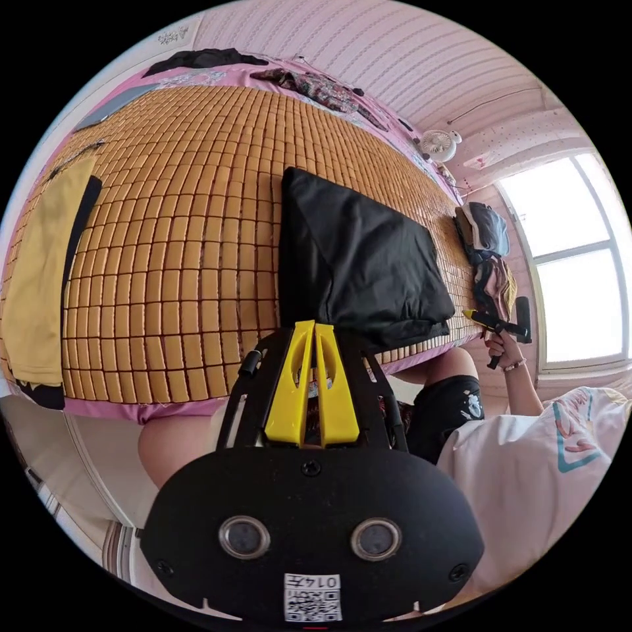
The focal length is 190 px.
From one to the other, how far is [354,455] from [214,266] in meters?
0.249

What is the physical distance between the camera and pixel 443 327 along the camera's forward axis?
18.26 inches

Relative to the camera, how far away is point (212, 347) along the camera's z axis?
0.203m

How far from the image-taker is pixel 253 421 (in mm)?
62

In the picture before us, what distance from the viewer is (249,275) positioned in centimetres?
23.7

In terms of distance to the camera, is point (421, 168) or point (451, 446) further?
point (421, 168)

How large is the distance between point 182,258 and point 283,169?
0.255 meters

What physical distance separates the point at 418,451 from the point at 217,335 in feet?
1.514

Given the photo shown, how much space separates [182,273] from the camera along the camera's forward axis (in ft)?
0.626

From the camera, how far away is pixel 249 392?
7.3 centimetres

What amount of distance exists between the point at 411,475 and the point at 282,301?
0.779 ft

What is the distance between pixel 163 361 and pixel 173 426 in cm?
9.4

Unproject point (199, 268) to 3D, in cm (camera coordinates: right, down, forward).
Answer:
(-15.4, -6.9, 20.3)

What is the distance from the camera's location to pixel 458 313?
0.571 metres

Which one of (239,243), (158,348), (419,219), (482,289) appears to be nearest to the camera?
(158,348)

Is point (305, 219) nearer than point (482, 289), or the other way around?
point (305, 219)

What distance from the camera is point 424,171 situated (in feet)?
2.342

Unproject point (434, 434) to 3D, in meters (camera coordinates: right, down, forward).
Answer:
(0.270, 0.263, 0.337)

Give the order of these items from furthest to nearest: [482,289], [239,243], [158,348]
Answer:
[482,289] → [239,243] → [158,348]

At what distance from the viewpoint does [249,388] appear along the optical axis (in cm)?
7.5

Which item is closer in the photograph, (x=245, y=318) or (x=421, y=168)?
(x=245, y=318)

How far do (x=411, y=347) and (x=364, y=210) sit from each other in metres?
0.310

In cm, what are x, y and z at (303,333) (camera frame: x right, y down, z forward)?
(-1.0, 0.7, 11.0)
